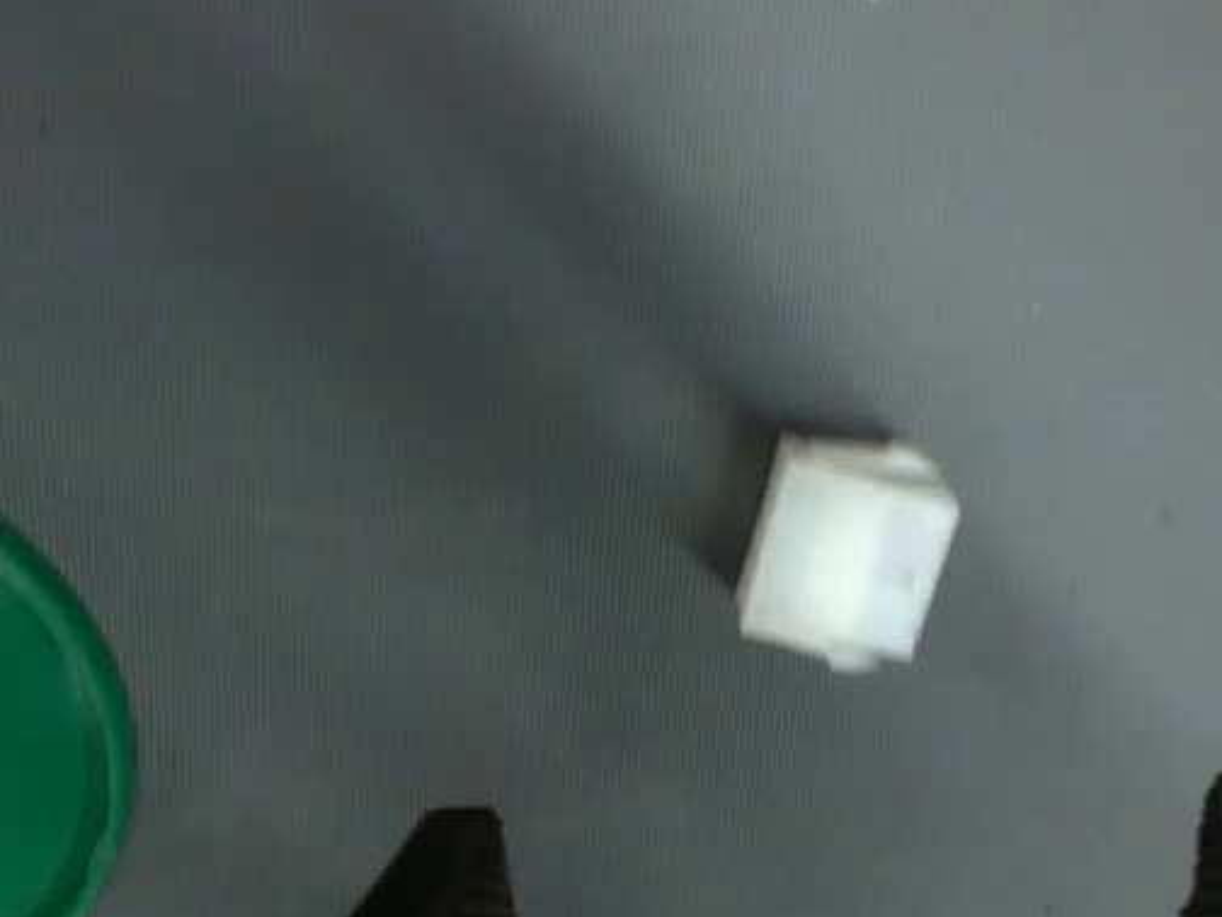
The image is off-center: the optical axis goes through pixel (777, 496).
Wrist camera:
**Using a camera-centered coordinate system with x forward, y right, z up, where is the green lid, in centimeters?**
(19.9, -9.5, -3.3)

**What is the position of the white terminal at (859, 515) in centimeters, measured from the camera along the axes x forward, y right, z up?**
(18.7, 1.1, -0.2)

